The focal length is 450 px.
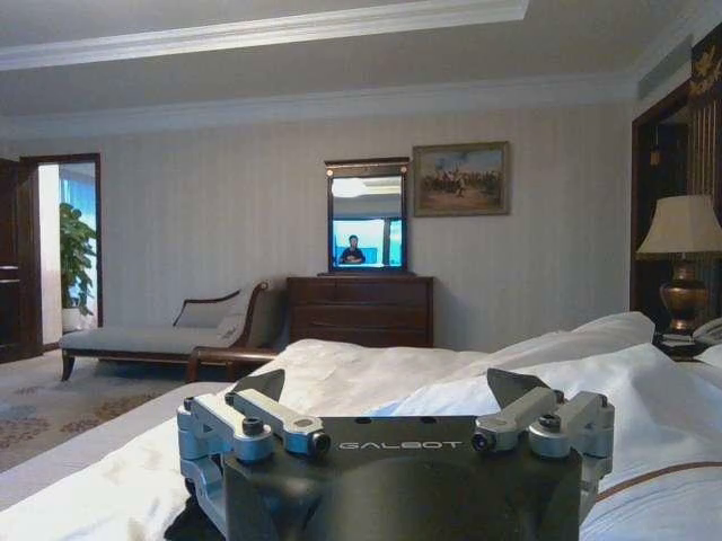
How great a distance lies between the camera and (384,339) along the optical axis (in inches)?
133.46

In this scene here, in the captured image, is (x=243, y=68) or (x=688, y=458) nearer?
(x=688, y=458)

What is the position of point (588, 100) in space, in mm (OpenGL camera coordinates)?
(1818, 1410, -3548)

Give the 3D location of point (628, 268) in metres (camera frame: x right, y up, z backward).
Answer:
(2.127, 0.057, -3.522)

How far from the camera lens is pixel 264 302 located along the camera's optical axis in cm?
344.5

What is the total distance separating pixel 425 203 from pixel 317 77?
1.353m

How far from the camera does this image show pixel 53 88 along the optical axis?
3739 mm

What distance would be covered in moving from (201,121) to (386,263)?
219.1cm

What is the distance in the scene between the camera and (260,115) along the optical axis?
4032mm

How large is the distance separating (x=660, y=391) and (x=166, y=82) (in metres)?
4.079

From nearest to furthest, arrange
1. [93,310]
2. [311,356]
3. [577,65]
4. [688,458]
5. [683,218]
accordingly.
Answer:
[688,458]
[311,356]
[683,218]
[577,65]
[93,310]

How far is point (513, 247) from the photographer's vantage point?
12.069 feet

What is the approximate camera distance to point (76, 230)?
5.125 m

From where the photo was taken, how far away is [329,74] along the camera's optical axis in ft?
11.545

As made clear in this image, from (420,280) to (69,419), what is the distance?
8.196ft

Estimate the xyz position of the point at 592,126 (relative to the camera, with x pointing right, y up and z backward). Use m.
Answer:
(1.853, 1.201, -3.549)

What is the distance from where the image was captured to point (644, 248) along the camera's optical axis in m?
2.348

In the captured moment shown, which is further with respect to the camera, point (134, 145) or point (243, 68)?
point (134, 145)

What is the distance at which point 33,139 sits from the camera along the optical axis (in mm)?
4473

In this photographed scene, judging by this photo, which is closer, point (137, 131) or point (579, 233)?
point (579, 233)

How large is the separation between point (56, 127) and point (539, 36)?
449.5 cm

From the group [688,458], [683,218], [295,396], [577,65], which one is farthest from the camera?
[577,65]

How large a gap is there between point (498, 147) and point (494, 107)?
33.1cm
